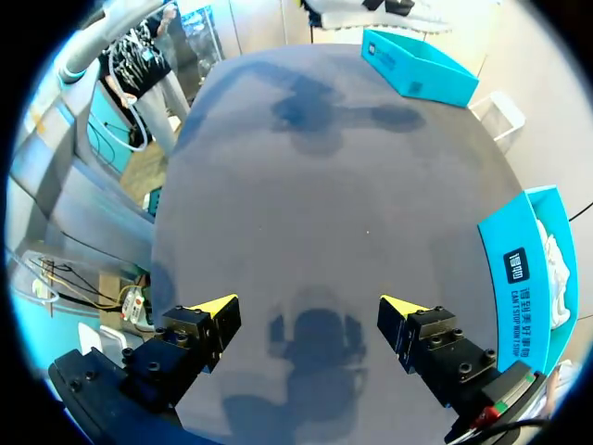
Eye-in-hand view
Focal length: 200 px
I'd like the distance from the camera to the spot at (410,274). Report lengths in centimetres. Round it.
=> 26 cm
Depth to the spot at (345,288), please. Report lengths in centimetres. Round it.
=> 26 cm
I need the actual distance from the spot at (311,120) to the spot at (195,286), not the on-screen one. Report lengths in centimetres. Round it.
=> 40 cm
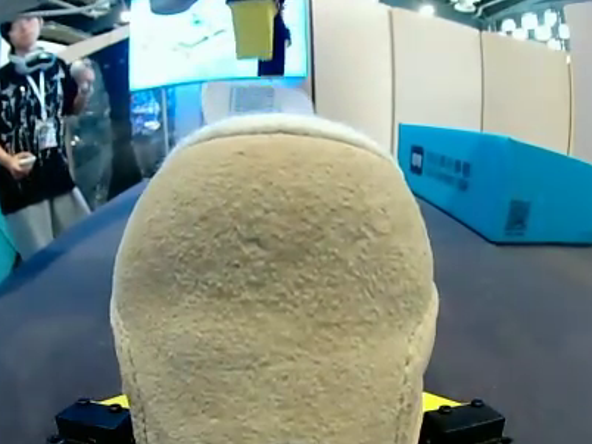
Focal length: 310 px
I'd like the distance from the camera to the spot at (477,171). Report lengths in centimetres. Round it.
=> 38 cm
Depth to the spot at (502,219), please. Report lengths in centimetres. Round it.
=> 34 cm
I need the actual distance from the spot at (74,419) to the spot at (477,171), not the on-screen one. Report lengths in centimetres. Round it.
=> 47 cm
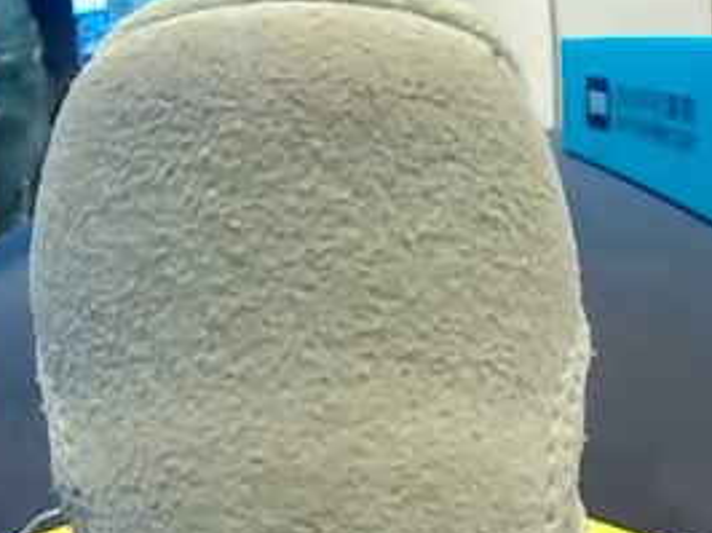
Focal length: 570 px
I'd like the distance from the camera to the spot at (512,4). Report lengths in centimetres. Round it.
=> 190 cm
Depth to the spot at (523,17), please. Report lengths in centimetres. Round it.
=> 193 cm
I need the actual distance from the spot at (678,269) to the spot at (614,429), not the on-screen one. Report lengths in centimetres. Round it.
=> 17 cm
